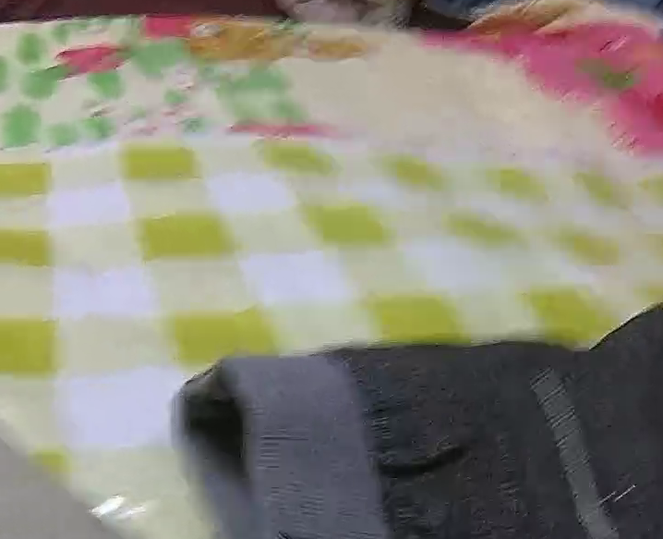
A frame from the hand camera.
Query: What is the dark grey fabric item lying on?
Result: It is lying on a cloth with a green, cream and white checked pattern.
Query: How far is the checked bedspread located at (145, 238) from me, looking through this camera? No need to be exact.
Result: 42 centimeters
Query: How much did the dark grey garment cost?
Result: The photo can't show its price.
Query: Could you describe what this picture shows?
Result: A slightly blurry close view shows a dark grey piece of clothing with a lighter grey band on a checked cloth that has a colourful patterned area beyond it.
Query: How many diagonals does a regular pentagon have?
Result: Five diagonals.
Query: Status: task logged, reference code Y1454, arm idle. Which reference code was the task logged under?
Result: Y1454
